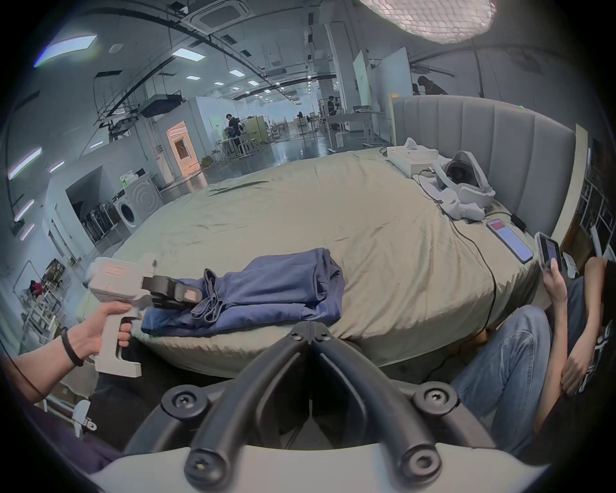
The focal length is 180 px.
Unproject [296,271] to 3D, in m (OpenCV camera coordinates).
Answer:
(-0.020, 0.042, 0.306)

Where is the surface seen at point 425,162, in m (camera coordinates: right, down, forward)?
(0.463, -0.331, 0.576)

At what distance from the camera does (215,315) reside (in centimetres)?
28.7

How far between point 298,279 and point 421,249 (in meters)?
0.27

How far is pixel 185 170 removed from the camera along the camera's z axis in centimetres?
594.9

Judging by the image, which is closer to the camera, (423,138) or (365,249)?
(365,249)

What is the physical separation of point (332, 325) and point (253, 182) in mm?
857

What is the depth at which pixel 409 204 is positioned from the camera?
479 mm

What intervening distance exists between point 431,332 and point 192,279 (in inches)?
20.04

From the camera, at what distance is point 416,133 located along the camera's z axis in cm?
76.2

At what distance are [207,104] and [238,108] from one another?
1.27 meters

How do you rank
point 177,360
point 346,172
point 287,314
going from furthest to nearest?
point 346,172
point 177,360
point 287,314

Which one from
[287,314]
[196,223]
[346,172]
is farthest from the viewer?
[346,172]

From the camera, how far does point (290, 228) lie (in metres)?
0.49

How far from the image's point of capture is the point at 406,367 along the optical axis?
0.51 metres

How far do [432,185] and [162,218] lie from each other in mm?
1439

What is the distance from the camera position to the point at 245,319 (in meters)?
0.28

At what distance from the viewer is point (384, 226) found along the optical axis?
16.67 inches

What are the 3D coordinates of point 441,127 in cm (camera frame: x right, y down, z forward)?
(59.4, -53.1, 55.0)

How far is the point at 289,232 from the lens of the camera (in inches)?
18.88

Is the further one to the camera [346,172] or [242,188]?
[242,188]

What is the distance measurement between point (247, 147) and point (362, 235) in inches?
252.01

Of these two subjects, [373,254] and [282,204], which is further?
[282,204]
